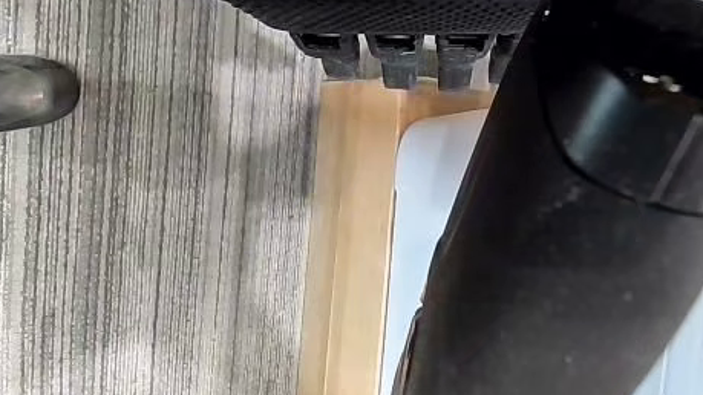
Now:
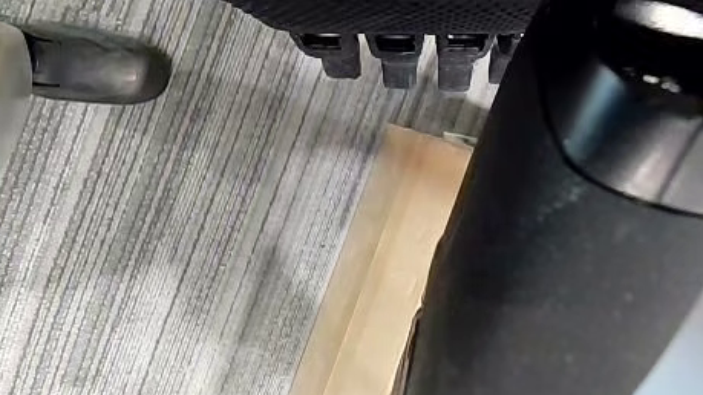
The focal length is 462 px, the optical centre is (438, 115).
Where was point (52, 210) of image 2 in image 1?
[4, 246]
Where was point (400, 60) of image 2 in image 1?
on the gripper
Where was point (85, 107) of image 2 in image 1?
[2, 137]
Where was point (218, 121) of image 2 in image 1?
[145, 119]
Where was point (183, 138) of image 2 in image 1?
[114, 144]
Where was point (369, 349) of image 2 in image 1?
[357, 294]
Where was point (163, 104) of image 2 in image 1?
[82, 115]
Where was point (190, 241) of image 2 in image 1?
[155, 243]
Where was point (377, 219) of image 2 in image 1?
[335, 175]
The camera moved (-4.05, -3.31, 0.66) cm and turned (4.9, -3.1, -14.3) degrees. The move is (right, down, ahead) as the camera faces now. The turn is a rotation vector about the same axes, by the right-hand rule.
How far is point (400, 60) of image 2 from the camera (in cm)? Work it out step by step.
Match in image 1: it moves with the camera, so can't triangulate
Depth by eye ≈ 17.8 cm
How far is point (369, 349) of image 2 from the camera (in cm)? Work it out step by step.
Match in image 1: (357, 294)
Lens distortion: small
Corrected for the turn = (357, 294) rotated by (-4.9, 3.1, 14.3) degrees = (332, 315)
Parallax in x = 332 − 369 = -37 px
Pixels from centre = 332 − 438 = -106 px
Depth = (focal length × move right − pixels from centre × move ahead) ÷ parallax = (462 × (-4.05) − (-106) × 0.66) ÷ (-37) = (-1871.1 − (-69.96)) ÷ (-37) = -1801.14 ÷ (-37) = 48.7 cm
